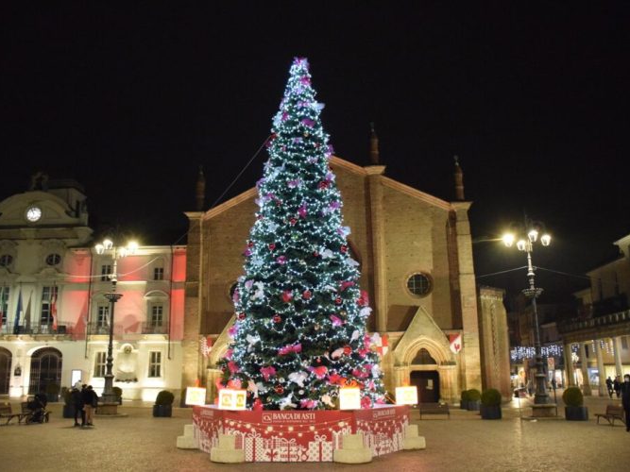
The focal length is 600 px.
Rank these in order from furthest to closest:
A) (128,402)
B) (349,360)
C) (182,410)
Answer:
(128,402), (182,410), (349,360)

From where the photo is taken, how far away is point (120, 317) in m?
42.7

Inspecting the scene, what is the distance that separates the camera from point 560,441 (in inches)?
668

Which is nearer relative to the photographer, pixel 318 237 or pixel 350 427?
pixel 350 427

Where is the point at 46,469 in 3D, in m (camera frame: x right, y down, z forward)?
(-5.57, 4.86, 12.49)

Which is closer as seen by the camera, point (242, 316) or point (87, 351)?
point (242, 316)

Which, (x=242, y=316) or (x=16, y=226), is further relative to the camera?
(x=16, y=226)

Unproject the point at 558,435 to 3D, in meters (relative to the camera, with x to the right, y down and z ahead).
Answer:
(7.42, 6.08, 18.38)

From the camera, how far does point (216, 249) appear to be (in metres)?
37.7

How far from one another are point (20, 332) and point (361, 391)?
34.5 meters

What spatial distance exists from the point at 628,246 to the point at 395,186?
25575 mm

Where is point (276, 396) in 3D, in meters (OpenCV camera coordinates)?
(-1.04, 4.30, 16.17)

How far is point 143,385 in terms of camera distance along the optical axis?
41.2 m

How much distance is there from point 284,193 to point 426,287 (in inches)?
771

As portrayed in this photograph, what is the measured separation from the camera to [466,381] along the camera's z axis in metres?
33.4

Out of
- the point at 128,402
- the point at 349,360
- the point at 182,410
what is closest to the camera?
the point at 349,360

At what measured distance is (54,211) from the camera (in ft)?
149

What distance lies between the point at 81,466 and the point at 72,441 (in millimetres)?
4967

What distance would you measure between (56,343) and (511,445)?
35803mm

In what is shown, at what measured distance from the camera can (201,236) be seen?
123 feet

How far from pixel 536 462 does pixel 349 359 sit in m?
5.48

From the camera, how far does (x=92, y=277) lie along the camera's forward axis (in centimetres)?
4376

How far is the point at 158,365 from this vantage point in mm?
41629
